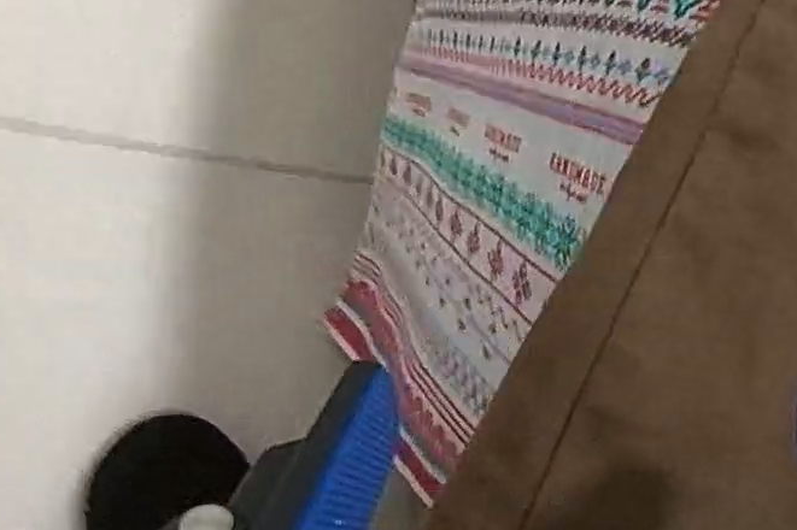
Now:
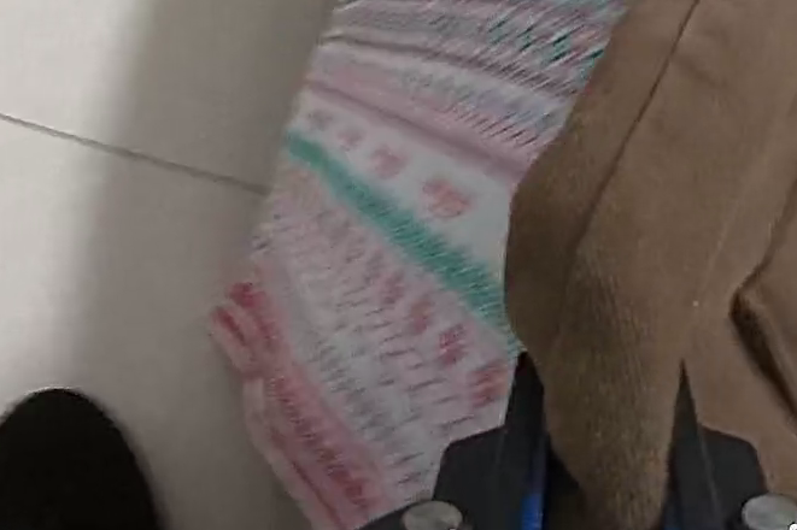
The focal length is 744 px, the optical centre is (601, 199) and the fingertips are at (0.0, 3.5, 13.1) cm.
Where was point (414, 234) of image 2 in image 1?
[542, 216]
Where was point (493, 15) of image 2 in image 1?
out of view
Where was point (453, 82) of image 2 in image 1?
[569, 46]
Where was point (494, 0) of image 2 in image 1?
out of view
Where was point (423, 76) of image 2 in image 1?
[534, 43]
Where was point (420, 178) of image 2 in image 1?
[542, 155]
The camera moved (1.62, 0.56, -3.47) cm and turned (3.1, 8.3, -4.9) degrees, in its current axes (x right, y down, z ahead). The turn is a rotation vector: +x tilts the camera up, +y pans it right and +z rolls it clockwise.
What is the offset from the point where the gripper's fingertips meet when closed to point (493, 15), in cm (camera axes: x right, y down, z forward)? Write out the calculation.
Match in image 1: out of view, so can't triangulate
Depth by eye ≈ 30.9 cm
Right of the camera ≈ -4.6 cm
Down from the camera ≈ -7.9 cm
Offset = (right, down, depth) - fingertips = (-4.6, -7.9, 30.9) - (0.0, 3.5, 13.1) = (-4.6, -11.4, 17.8) cm
Between the fingers? no
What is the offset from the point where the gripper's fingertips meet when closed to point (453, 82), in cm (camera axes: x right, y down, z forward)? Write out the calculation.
Match in image 1: (569, 46)
Lens distortion: too large to triangulate
Depth by eye ≈ 31.8 cm
Right of the camera = (x - centre x) · depth / focal length = (453 - 601) · 31.8 / 744 = -6.3 cm
Down from the camera = (y - centre y) · depth / focal length = (82 - 199) · 31.8 / 744 = -5.0 cm
Offset = (right, down, depth) - fingertips = (-6.3, -5.0, 31.8) - (0.0, 3.5, 13.1) = (-6.3, -8.5, 18.7) cm
Between the fingers? no
